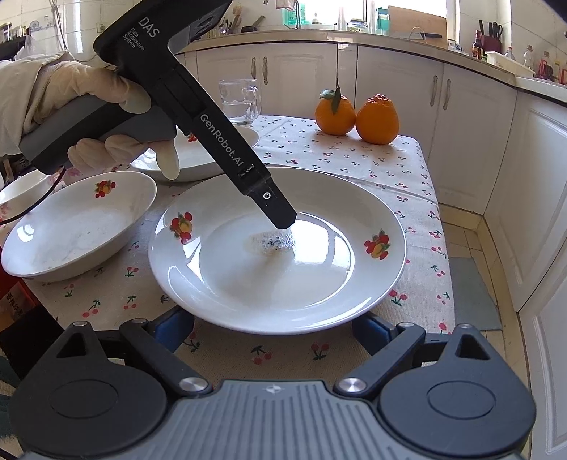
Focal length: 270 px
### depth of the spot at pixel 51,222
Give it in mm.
~223 mm

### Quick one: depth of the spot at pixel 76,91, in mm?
~111 mm

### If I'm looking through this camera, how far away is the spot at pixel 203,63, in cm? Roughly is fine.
~118 cm

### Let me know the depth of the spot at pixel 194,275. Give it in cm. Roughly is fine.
~15 cm

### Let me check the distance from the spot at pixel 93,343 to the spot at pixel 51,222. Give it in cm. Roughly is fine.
~26 cm

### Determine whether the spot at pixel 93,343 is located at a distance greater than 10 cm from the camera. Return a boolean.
false

